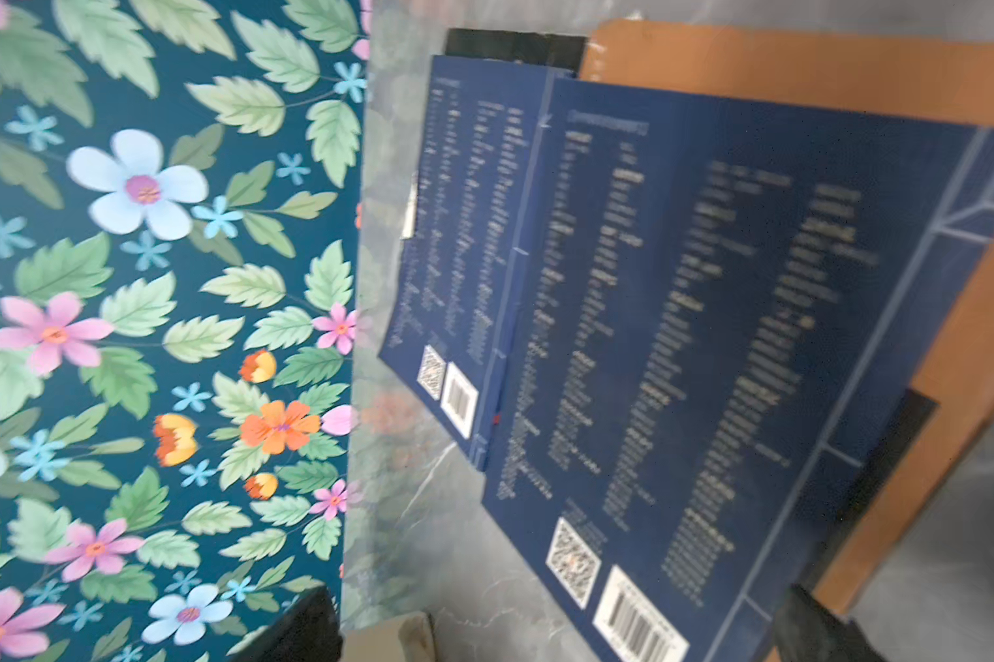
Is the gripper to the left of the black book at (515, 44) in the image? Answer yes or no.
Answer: no
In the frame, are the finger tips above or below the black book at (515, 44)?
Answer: below
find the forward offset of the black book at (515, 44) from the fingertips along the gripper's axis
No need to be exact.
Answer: 0.18 m
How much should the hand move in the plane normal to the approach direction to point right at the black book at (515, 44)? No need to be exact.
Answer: left: 0.01 m and up: 0.12 m
